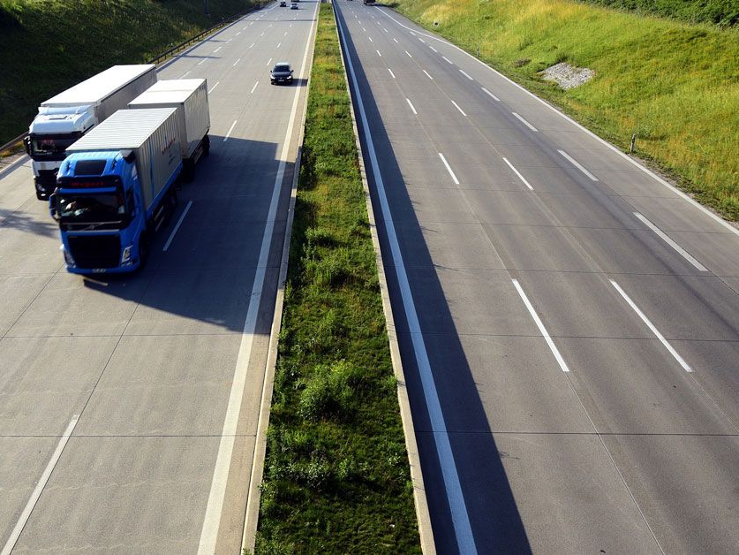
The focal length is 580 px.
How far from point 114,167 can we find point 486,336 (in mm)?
10744

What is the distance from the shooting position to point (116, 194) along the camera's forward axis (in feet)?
49.8

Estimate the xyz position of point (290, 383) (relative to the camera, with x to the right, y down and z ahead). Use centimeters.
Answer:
(-163, 220, 1180)

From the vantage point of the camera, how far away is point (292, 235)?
18.1m

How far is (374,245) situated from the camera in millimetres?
17315

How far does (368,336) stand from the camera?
13.3 metres

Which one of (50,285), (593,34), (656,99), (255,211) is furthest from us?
(593,34)

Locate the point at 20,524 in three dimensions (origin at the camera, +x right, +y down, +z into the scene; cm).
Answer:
(-552, 390, 876)

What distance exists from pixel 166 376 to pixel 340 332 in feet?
13.1

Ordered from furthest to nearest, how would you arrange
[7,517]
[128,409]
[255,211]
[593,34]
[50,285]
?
1. [593,34]
2. [255,211]
3. [50,285]
4. [128,409]
5. [7,517]

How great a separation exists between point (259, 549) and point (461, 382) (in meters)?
5.63

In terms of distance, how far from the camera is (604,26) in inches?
1792

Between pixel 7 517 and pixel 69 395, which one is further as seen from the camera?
pixel 69 395

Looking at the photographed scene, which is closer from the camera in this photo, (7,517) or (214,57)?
(7,517)

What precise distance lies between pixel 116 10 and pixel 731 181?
187 ft

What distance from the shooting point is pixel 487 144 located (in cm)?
2845

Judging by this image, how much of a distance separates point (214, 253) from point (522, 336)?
9487 mm

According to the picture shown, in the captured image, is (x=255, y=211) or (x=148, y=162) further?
(x=255, y=211)

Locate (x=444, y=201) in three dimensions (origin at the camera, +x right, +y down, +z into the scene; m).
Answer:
(2.74, -2.79, 21.53)

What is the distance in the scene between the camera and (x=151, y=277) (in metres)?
16.2

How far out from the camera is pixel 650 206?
22.0 metres

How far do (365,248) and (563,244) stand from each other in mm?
6459

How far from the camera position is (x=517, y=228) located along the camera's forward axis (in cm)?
1964
